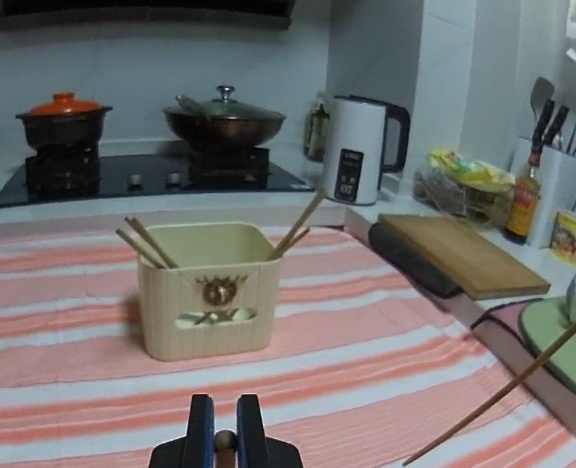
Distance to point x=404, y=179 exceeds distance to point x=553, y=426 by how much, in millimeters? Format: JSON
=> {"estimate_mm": 689}
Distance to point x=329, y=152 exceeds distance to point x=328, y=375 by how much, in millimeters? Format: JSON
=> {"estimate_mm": 469}
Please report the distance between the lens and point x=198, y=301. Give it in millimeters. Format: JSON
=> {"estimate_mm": 450}
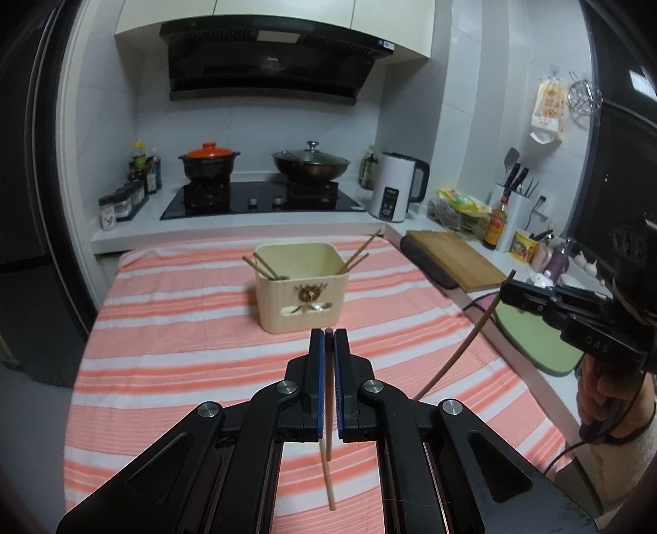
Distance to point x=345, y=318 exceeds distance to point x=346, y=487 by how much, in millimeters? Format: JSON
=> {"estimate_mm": 285}
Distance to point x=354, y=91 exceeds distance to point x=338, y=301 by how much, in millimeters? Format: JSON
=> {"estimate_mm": 519}
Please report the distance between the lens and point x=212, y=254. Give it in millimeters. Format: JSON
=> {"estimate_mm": 649}
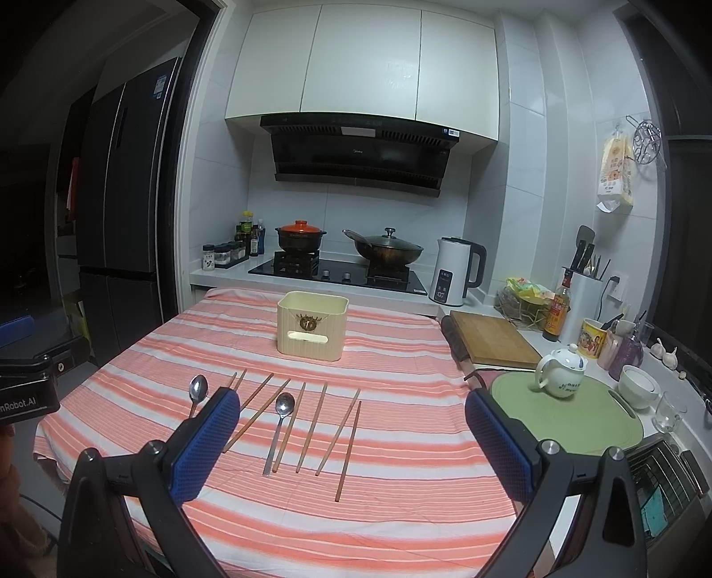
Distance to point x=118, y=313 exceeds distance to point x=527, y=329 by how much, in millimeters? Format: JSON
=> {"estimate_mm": 246}
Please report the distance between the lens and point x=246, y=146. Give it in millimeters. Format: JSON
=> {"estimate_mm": 1254}
